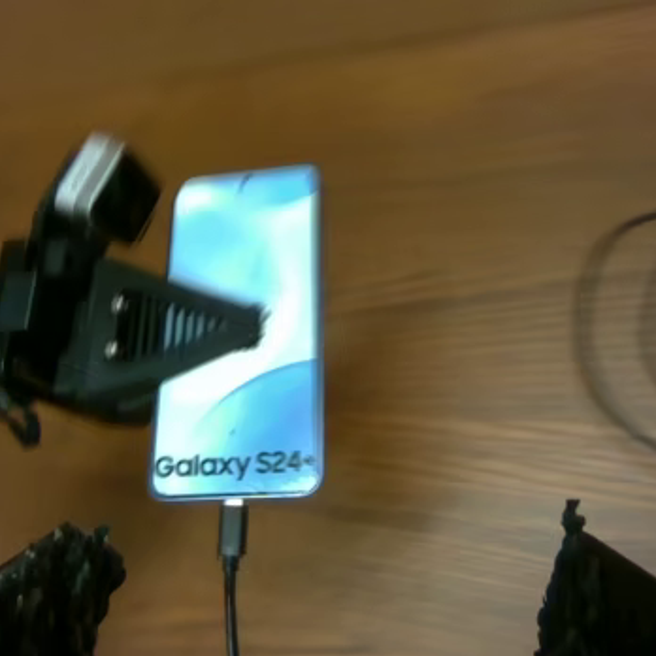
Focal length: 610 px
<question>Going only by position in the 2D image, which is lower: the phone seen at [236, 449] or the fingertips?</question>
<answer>the fingertips</answer>
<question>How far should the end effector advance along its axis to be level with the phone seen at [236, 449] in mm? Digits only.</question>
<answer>145</answer>
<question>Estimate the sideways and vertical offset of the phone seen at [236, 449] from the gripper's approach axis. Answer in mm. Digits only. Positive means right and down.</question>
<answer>(-42, 81)</answer>
